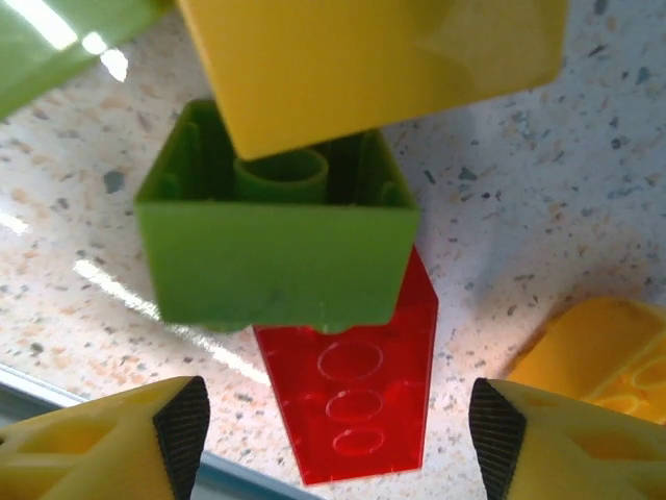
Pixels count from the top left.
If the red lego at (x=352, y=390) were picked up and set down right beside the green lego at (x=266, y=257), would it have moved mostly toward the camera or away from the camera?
Toward the camera.
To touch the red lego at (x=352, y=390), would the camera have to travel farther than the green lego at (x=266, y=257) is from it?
Yes.
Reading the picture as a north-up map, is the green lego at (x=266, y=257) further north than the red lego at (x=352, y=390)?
Yes.
